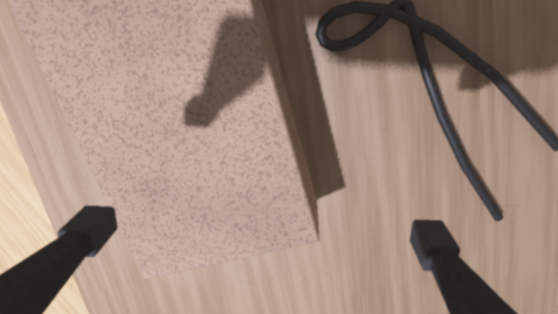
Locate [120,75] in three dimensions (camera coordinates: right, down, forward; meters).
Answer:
(-0.066, -0.033, 0.170)

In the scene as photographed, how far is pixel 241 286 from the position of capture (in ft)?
0.850

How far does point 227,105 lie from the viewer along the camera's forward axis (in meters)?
0.171

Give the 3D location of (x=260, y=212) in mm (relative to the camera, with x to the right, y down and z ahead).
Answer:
(-9, 26, 188)

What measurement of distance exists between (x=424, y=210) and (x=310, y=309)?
99 millimetres

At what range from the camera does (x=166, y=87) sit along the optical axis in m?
0.170

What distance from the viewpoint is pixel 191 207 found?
18.9cm

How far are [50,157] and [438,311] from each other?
258 mm

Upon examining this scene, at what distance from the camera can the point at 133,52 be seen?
0.546 ft

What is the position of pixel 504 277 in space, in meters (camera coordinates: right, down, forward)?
(0.143, 0.076, 0.245)

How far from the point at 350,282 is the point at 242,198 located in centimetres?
11.0

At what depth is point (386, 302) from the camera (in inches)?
10.12

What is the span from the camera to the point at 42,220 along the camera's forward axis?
0.251 meters

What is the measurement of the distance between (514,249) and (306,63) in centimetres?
17.0

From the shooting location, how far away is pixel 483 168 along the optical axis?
0.222 meters

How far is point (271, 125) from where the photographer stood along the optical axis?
0.568 ft

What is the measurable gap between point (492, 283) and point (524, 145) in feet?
0.304
